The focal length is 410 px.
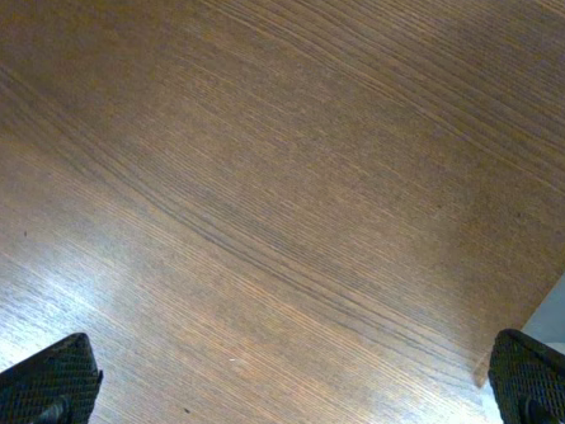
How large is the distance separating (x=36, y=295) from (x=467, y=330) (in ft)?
1.20

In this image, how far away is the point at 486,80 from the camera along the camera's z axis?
0.29m

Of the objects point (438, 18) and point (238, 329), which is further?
point (238, 329)

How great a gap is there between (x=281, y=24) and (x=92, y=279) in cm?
26.4

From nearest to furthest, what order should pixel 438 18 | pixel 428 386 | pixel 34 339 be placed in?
pixel 438 18 < pixel 428 386 < pixel 34 339

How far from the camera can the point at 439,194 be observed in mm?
303

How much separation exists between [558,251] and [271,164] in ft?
0.73

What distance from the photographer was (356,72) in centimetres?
30.5

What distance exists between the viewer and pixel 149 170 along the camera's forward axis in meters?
0.34

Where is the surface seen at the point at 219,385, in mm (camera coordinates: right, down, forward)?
(-53, 147, 351)

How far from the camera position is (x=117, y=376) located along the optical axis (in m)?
0.37

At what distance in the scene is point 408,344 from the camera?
31.9cm

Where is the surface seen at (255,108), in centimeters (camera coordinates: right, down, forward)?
(-2.0, -8.0, 32.1)

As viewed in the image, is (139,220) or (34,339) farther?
(34,339)

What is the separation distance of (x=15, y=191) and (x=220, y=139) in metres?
0.19

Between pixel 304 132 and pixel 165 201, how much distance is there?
126mm

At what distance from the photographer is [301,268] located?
328 millimetres

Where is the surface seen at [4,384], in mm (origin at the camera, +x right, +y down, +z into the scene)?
(-47, 29, 71)

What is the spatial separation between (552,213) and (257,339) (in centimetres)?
24.6

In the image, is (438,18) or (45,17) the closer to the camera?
(438,18)

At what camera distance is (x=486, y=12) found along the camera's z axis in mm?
285

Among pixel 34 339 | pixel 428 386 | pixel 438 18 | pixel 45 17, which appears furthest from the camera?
pixel 34 339

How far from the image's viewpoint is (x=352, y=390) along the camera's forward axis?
331 mm
